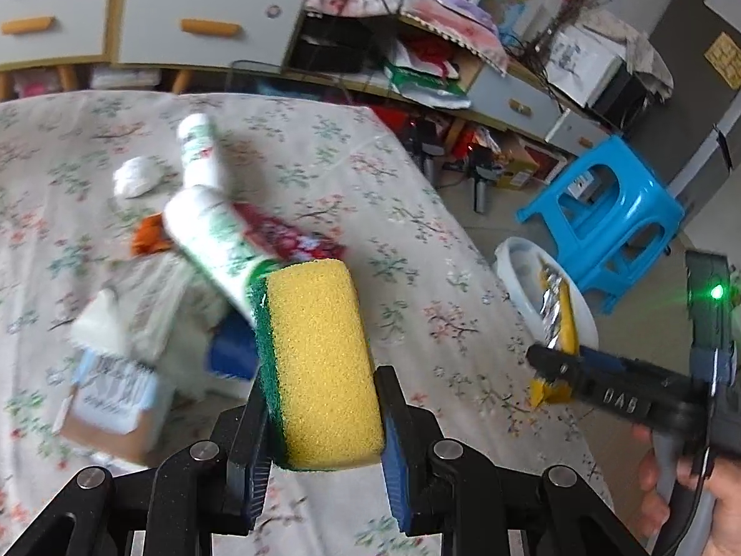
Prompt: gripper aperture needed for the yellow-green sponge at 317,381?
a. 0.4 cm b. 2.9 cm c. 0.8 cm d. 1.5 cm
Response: b

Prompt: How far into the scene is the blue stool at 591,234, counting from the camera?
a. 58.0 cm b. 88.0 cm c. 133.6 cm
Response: b

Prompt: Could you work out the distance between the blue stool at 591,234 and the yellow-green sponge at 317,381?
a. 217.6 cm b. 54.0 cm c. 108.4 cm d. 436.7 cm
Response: c

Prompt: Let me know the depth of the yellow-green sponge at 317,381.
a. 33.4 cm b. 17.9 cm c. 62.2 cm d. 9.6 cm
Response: d

